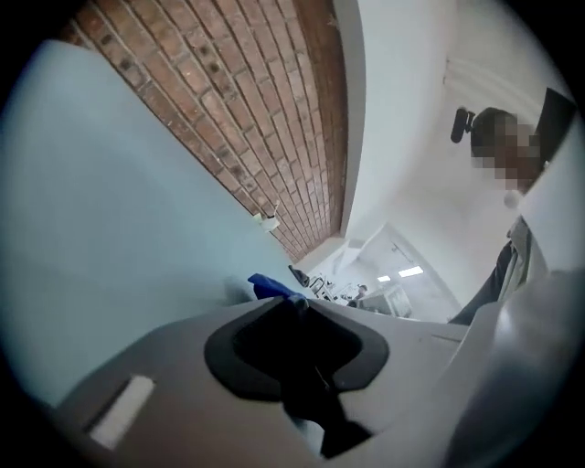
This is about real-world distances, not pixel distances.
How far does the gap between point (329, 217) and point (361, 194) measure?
41.2 cm

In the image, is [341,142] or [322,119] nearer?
[322,119]

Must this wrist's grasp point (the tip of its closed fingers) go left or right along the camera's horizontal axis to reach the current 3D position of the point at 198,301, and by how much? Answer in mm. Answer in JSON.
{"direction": "left", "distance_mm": 98}

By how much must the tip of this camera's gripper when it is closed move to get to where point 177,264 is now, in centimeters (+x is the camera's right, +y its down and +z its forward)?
(-12.3, -2.1, 0.5)

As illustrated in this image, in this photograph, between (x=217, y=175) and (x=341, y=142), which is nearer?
(x=217, y=175)

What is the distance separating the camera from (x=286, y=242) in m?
1.199

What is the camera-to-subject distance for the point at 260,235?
0.596 m

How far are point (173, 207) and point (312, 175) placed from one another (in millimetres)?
745

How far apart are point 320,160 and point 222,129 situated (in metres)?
0.534

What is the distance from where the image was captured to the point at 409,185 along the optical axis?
174.0 cm

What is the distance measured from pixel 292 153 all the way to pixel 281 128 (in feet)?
0.442

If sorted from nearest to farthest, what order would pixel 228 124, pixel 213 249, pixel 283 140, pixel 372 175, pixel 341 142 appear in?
1. pixel 213 249
2. pixel 228 124
3. pixel 283 140
4. pixel 341 142
5. pixel 372 175

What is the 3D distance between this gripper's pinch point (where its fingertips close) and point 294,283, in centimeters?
45.3

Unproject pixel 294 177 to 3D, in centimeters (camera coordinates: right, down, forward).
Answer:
(1.6, -29.5, 71.6)

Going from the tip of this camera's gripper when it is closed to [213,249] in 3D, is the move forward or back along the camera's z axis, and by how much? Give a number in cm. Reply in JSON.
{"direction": "forward", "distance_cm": 8.8}

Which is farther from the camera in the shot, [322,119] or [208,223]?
[322,119]

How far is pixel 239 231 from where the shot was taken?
14.85 inches

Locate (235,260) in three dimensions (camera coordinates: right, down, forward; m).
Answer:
(-0.104, 0.053, 0.241)

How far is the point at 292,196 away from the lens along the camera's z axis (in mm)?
816

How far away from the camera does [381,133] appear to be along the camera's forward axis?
0.596 meters

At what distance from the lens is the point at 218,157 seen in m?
0.423

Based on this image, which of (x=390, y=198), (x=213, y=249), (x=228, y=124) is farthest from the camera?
(x=390, y=198)

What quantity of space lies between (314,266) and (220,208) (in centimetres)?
163.0

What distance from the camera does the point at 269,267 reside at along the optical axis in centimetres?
39.7

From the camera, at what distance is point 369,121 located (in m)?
0.491

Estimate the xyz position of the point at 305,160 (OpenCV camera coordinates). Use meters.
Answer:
(0.072, -0.373, 0.666)

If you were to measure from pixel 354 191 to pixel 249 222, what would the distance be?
80.4 cm
